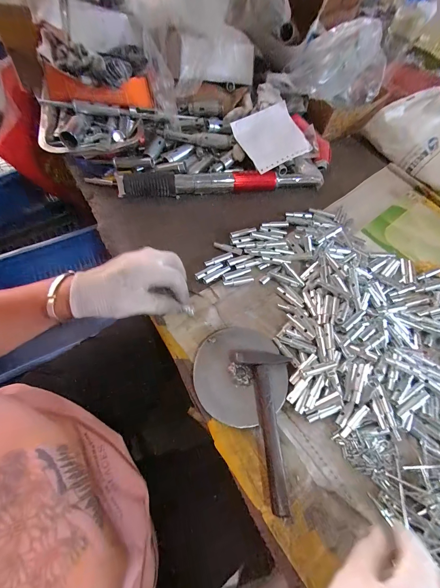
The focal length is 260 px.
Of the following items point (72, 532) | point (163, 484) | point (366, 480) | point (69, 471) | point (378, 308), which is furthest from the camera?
point (163, 484)

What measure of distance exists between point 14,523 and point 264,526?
236mm

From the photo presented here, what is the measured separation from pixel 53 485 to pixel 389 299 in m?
0.492

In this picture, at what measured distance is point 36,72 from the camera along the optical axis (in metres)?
0.479

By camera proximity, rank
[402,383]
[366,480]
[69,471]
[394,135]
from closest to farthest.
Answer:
1. [69,471]
2. [366,480]
3. [402,383]
4. [394,135]

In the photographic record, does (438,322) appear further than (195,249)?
No

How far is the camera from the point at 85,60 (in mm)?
429

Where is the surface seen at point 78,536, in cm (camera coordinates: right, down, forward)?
(-12.1, 20.8, 22.1)

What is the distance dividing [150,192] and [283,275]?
28.1 cm

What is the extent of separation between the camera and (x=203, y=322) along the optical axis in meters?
0.385

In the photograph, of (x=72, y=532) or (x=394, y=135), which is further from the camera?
(x=394, y=135)

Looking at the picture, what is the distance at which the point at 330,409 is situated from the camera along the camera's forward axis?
33.8 cm

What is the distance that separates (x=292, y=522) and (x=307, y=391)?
14.0cm

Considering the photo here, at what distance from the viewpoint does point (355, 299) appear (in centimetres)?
39.3

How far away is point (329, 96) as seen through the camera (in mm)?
521

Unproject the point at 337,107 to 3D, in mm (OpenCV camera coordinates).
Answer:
(247, -391, 541)

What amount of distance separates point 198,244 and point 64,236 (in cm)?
35.1

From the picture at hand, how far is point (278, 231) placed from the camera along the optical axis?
0.480m

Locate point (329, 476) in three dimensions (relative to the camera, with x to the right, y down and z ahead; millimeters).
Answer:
(132, 219, 310)

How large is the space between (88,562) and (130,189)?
0.478 m

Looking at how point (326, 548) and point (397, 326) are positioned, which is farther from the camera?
point (397, 326)

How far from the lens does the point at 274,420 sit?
0.315m

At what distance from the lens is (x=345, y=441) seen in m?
0.327
